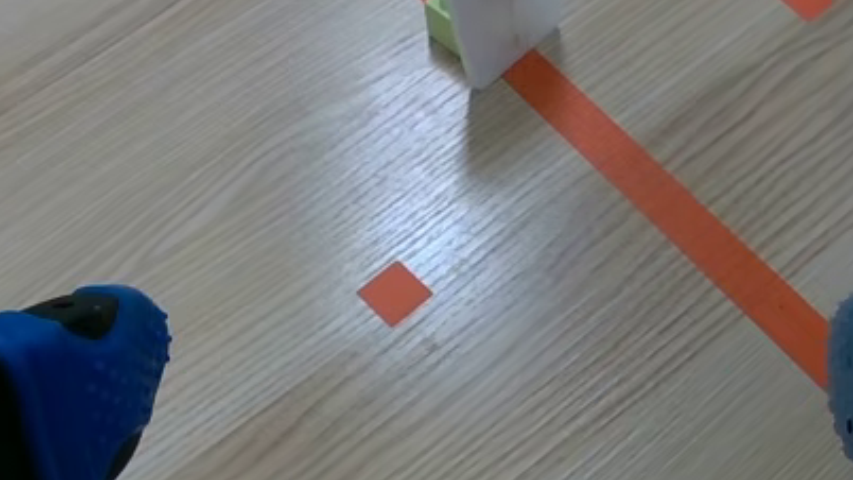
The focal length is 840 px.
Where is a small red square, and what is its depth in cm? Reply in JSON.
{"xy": [393, 292], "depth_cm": 30.7}
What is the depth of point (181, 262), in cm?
31.9
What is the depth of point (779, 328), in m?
0.292
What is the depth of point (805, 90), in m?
0.331
